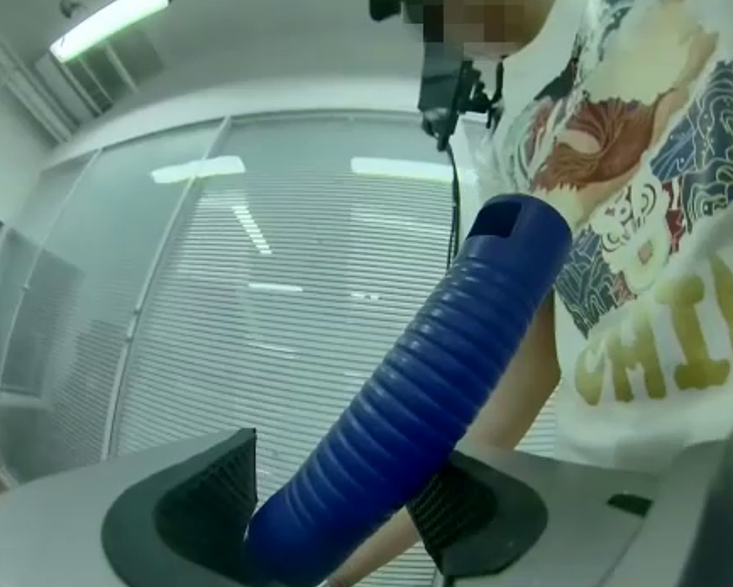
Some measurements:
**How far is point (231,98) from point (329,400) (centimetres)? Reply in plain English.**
As the crow flies, point (231,98) to point (329,400) is 187.9 centimetres.

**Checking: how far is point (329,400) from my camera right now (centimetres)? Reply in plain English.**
Seen from the camera, point (329,400) lies at a depth of 71.9 centimetres.

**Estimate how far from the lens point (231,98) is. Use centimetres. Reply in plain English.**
Along the camera's viewing axis, point (231,98) is 130.8 centimetres out.

